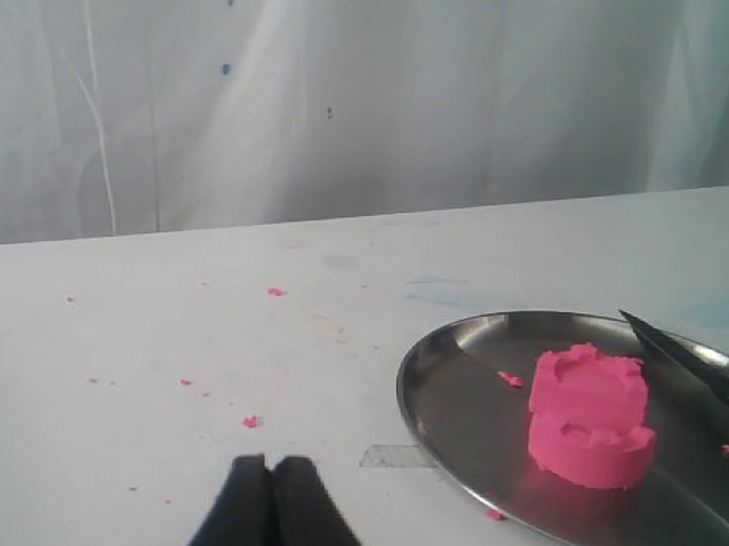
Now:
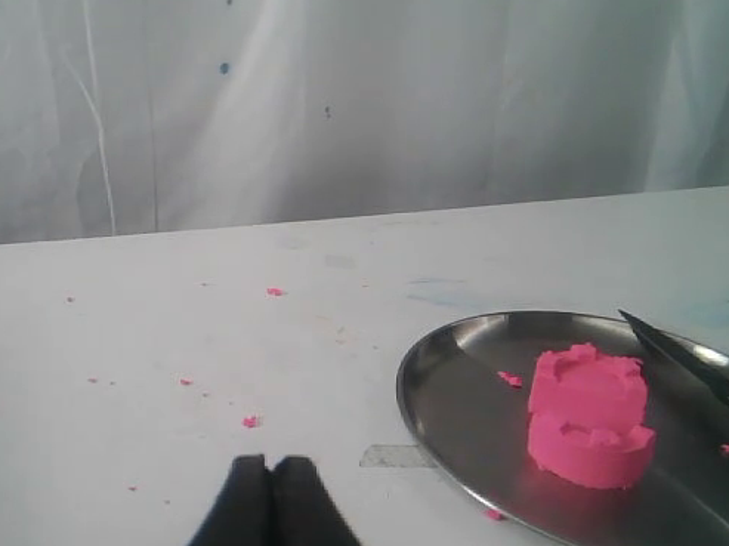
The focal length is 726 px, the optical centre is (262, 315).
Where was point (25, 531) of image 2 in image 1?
[25, 532]
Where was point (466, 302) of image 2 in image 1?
[467, 302]
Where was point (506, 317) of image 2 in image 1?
[506, 317]
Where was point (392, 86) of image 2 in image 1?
[393, 87]
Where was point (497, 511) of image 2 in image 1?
[498, 511]
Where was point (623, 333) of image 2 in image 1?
[623, 333]
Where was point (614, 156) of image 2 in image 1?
[615, 156]
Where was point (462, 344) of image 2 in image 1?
[462, 344]
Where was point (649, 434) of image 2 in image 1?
[650, 434]
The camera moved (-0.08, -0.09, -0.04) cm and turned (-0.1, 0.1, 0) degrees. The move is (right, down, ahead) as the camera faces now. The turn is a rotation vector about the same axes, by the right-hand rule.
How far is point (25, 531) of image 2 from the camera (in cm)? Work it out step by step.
In image 1: (25, 532)
Lens distortion: small
With the camera's turn undone = (25, 532) rotated by (0.1, -0.1, 0) degrees = (24, 531)
Disparity in x = 24 - 25 = -1 px, too small to triangulate
Estimated depth ≈ 36.3 cm
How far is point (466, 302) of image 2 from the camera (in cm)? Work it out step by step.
In image 1: (467, 302)
Lens distortion: small
With the camera's turn undone = (467, 302) rotated by (0.1, -0.1, 0) degrees = (466, 301)
Disparity in y = 301 - 302 = -1 px, too small to triangulate
Estimated depth ≈ 60.1 cm
